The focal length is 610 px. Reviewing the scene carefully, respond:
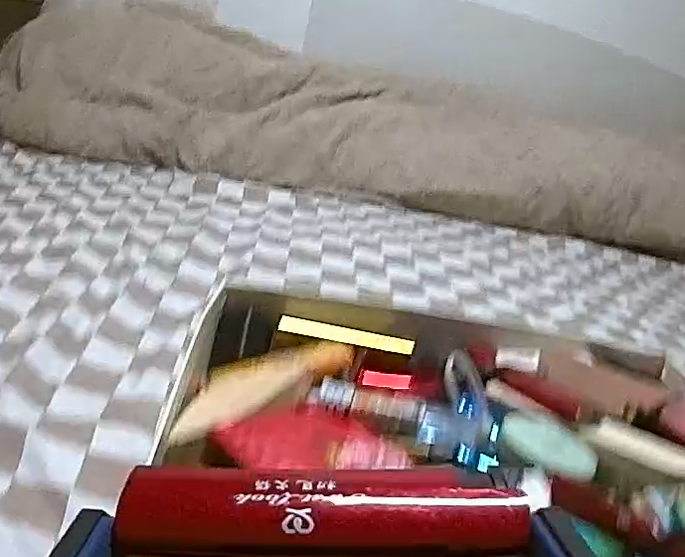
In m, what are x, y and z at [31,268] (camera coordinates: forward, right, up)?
(0.554, -0.308, 0.017)

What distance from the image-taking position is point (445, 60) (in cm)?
126.3

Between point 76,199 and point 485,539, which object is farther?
point 76,199

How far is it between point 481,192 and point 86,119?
672mm

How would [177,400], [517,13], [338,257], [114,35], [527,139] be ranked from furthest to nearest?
[517,13] → [527,139] → [114,35] → [338,257] → [177,400]

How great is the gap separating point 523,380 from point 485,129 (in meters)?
0.84

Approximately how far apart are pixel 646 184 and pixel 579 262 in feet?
0.81

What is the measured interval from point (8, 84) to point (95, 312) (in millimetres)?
691

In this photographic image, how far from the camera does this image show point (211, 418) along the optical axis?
23.5 cm

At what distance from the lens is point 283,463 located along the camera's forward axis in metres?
0.21

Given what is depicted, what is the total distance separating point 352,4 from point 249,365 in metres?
1.10

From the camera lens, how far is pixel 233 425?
229mm

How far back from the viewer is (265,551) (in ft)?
0.35

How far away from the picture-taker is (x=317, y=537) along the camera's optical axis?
10.7cm

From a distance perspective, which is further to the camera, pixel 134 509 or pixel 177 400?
pixel 177 400

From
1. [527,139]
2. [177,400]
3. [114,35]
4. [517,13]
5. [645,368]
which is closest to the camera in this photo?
[177,400]

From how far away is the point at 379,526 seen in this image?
0.11 metres

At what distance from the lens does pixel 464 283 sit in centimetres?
73.8

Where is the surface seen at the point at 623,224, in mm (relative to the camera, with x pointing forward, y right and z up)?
(1020, 506, 108)

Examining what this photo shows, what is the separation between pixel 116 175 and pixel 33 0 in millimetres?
544

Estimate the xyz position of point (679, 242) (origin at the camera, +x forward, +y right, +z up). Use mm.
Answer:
(1018, 628, 84)

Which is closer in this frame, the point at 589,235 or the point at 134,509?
the point at 134,509

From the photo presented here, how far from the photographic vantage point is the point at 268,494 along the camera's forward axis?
0.366ft
